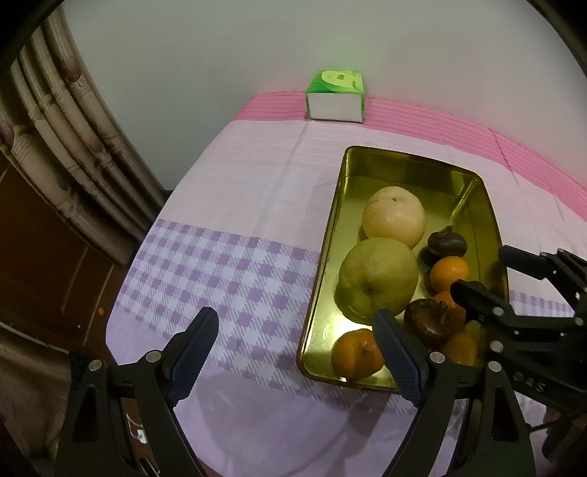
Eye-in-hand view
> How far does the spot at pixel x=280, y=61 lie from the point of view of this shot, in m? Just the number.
0.355
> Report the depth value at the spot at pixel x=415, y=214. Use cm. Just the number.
17.7
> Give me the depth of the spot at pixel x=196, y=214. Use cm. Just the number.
26.6
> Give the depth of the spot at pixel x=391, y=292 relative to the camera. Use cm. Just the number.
14.0
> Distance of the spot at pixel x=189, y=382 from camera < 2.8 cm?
no
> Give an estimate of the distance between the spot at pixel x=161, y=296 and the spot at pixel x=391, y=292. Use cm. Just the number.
22.8
